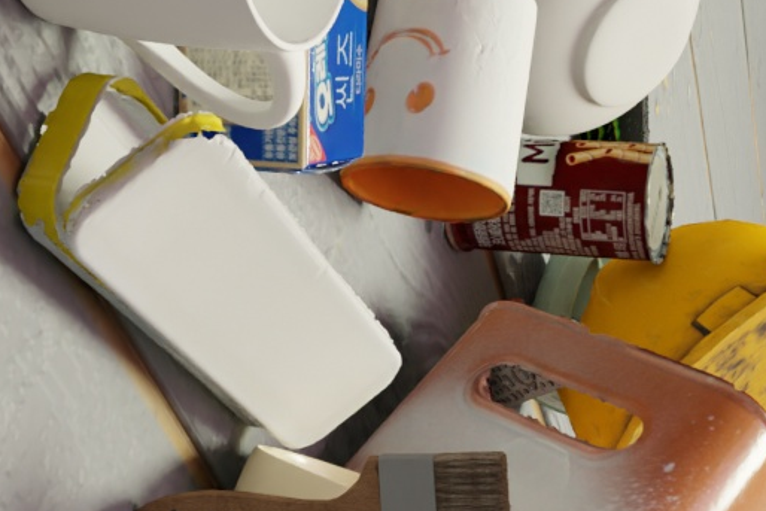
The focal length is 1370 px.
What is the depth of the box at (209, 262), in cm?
51.0
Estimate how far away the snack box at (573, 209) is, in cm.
79.2
